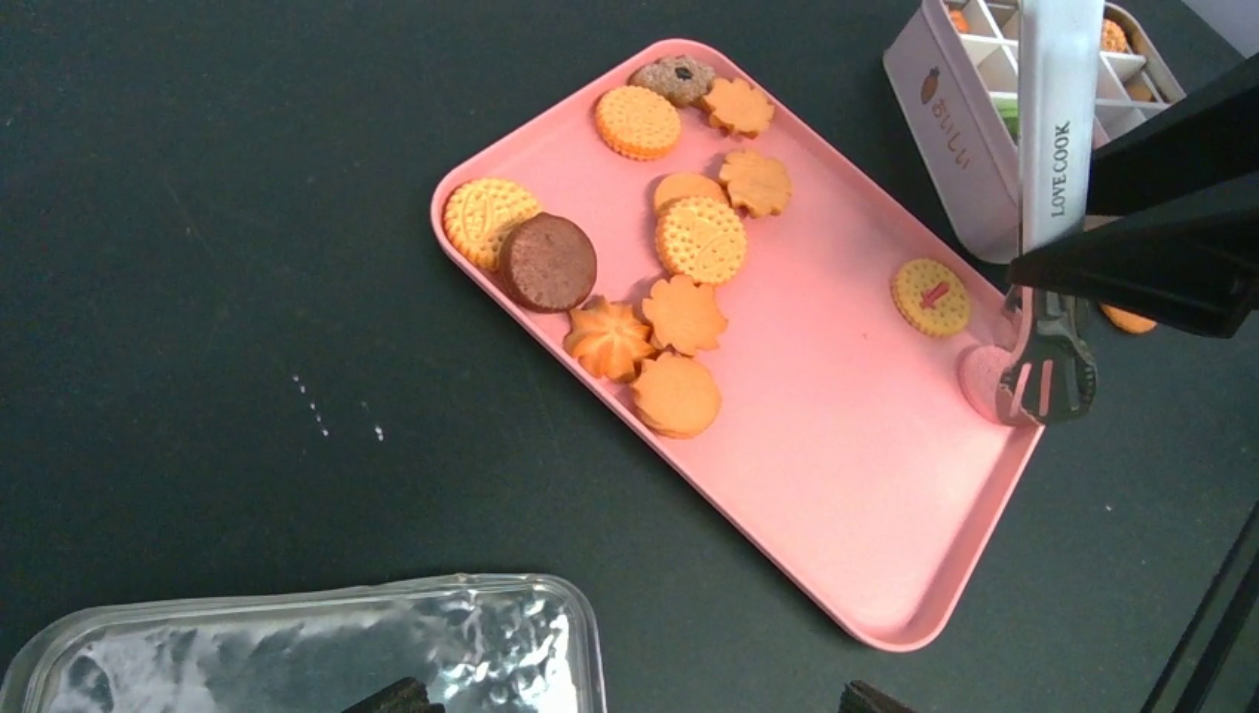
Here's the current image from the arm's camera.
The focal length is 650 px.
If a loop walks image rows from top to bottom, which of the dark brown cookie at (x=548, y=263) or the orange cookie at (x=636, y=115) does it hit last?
The dark brown cookie
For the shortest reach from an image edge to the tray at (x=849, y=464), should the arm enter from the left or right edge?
Right
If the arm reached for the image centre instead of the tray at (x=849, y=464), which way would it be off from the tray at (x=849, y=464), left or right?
Left
